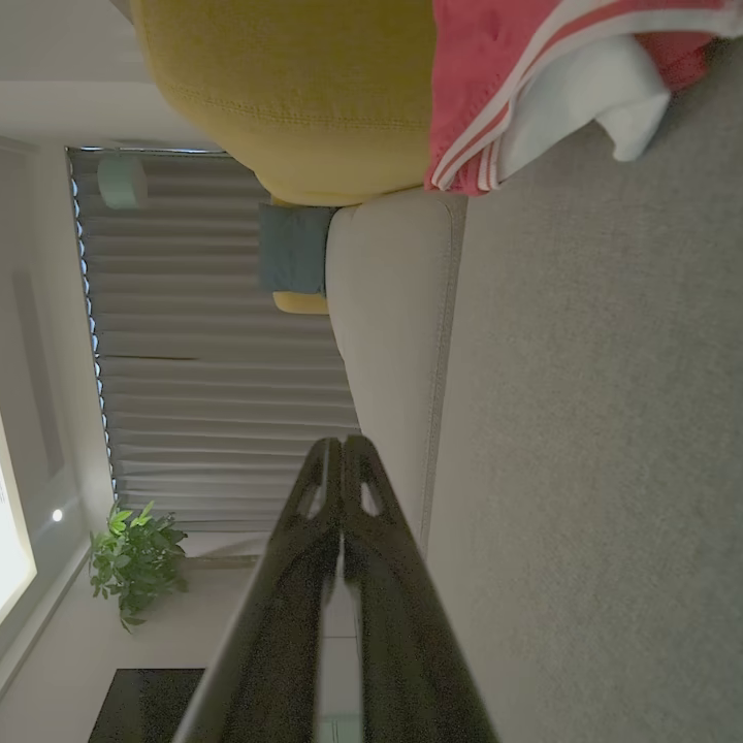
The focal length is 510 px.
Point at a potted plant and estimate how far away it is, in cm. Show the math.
Pixel: (137, 555)
Opposite edges: (94, 589), (176, 528)
Size in pixels = sqrt((176 - 94)^2 + (589 - 528)^2) = 102 px
Real size ≈ 73.8 cm
Depth = focal length * real size / size in pixels = 510 * 73.8 / 102 = 369.0 cm
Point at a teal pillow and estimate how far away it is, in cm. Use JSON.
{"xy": [302, 246], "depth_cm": 270.9}
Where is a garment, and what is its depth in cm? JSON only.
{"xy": [505, 37], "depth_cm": 17.2}
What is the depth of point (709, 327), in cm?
14.5
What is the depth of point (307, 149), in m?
0.524
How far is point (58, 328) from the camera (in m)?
3.798
